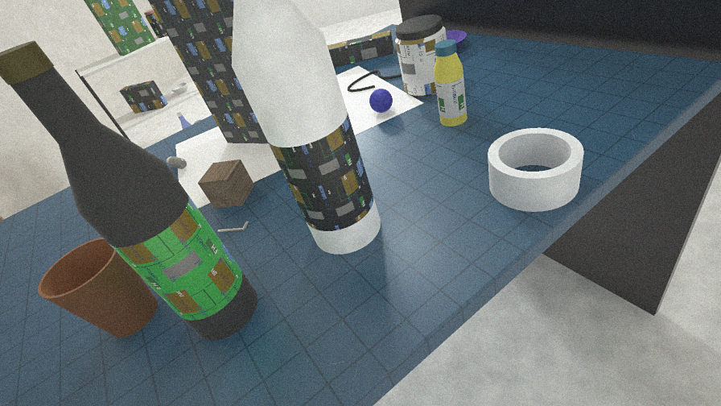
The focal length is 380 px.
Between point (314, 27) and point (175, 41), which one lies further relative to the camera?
point (175, 41)

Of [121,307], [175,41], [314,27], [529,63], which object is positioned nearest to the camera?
[314,27]

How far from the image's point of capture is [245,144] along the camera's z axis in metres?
0.749

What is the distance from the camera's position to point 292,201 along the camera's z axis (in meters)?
0.564

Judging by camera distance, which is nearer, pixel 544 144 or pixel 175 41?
pixel 544 144

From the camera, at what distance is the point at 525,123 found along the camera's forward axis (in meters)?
0.562

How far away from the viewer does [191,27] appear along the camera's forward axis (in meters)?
0.609

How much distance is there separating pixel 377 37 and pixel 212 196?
565 mm

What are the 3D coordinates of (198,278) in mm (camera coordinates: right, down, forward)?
(-152, 70, 355)

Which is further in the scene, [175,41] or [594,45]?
[594,45]

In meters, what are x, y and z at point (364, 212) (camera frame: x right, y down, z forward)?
(0.004, 0.011, 0.433)

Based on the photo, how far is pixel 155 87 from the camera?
7.179ft

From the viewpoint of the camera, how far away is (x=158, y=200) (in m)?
0.310

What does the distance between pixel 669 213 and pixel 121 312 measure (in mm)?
988

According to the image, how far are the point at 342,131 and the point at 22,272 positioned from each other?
60.0cm

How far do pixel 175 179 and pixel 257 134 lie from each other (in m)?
0.402

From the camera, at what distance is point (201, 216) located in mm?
362

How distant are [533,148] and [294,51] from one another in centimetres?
32.0

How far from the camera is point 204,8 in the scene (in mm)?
573

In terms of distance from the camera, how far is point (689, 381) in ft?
2.787

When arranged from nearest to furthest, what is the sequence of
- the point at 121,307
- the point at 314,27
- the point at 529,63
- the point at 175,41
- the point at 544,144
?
the point at 314,27 < the point at 121,307 < the point at 544,144 < the point at 175,41 < the point at 529,63

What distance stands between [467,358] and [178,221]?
2.982 feet

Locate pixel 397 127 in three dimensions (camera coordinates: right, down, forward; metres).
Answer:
(0.063, -0.129, 0.649)
